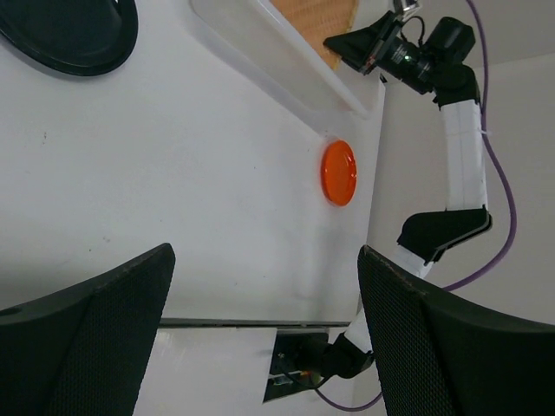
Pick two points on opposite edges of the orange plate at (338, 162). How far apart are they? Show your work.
Physical size ≈ 14.6 cm
Edge pixels: (338, 140), (338, 204)
Size in the image = 204 - 140 = 64 px
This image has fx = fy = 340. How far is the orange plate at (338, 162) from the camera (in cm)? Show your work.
Distance from the camera = focal length * physical size / size in the image = 340 * 14.6 / 64 = 77.6 cm
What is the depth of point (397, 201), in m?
0.950
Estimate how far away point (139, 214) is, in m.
0.408
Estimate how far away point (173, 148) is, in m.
0.444
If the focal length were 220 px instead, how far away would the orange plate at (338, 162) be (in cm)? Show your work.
Distance from the camera = focal length * physical size / size in the image = 220 * 14.6 / 64 = 50.2 cm
